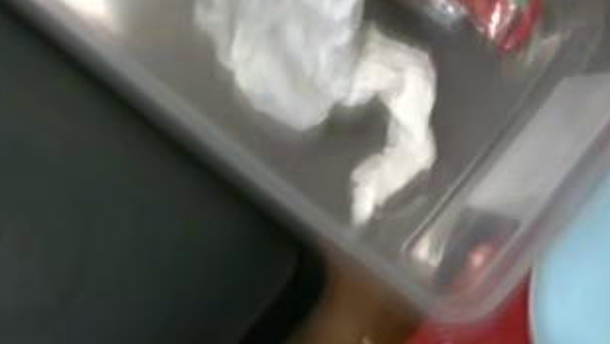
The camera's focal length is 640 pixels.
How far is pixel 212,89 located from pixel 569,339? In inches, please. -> 8.8
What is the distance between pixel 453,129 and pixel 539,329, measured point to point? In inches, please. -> 4.5
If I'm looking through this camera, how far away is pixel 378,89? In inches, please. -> 12.3
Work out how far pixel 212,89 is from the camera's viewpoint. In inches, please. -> 12.1
